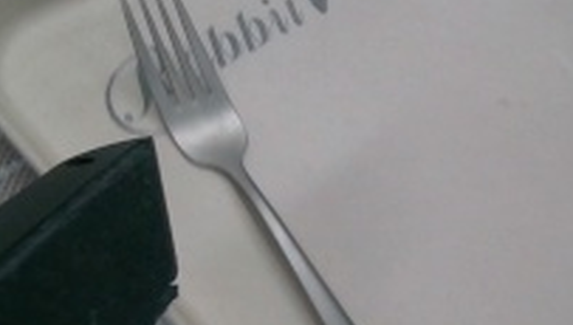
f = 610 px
please estimate depth for the spot at pixel <15, 100>
(in cm) Roughly is fine. Format: JSON
Answer: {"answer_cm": 22}
Depth of the spot at pixel <7, 275> from the viewer, in cm? Roughly is fine. Format: JSON
Answer: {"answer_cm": 7}
I'd like to know the distance between the spot at pixel <71, 32> and the spot at pixel <224, 77>. (in cm) Roughly is fine. Format: JSON
Answer: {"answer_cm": 5}
Find the real distance, not the image one, between the spot at pixel <15, 100> and the spot at pixel <413, 131>. (in cm) Roughly is fine. Format: JSON
Answer: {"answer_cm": 13}
Say which is nearer to the lens: the spot at pixel <331, 317> or the spot at pixel <413, 131>. Format: JSON
Answer: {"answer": "spot at pixel <331, 317>"}
What's the camera depth reading for the spot at pixel <71, 32>, in cm? Roughly is fine. Format: JSON
Answer: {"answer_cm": 23}
How far is the spot at pixel <224, 77> from me, looking through this camera, in cm? Roughly is fine. Format: JSON
Answer: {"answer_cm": 23}
Need depth of the spot at pixel <337, 278> from the camera. (in cm) Roughly is fine. Format: JSON
Answer: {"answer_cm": 20}
